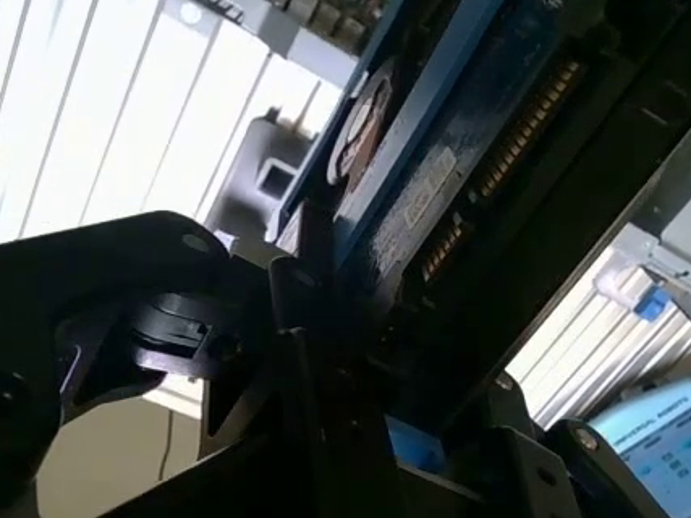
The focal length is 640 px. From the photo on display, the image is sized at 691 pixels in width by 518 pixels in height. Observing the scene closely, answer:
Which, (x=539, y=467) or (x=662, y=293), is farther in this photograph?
(x=662, y=293)

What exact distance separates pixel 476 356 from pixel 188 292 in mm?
50

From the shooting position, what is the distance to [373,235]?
130 millimetres

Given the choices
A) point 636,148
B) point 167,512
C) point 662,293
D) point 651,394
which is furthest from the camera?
point 651,394

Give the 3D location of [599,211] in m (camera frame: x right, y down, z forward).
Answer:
(0.039, -0.007, 0.099)

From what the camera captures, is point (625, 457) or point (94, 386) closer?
point (94, 386)

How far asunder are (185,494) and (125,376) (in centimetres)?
3.6

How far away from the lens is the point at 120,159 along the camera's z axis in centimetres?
50.8

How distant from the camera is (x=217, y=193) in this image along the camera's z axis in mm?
517

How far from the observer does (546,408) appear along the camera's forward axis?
0.624 meters

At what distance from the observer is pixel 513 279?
0.106 metres

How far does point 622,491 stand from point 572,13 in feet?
0.252

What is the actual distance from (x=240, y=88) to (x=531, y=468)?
43.3 cm

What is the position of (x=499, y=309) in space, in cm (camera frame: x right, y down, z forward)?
(2.6, 0.9, 10.8)

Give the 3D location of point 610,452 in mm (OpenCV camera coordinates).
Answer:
(50, 36, 118)

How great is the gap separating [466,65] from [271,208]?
0.399m

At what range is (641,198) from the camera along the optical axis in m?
0.103

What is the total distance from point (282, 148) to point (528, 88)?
41.1 centimetres

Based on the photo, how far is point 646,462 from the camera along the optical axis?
0.619 metres

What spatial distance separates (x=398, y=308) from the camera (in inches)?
4.34

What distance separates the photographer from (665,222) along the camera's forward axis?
35.7cm

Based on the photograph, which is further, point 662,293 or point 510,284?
point 662,293

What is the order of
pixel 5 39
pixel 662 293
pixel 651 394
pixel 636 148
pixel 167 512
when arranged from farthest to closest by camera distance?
pixel 651 394 → pixel 5 39 → pixel 662 293 → pixel 636 148 → pixel 167 512
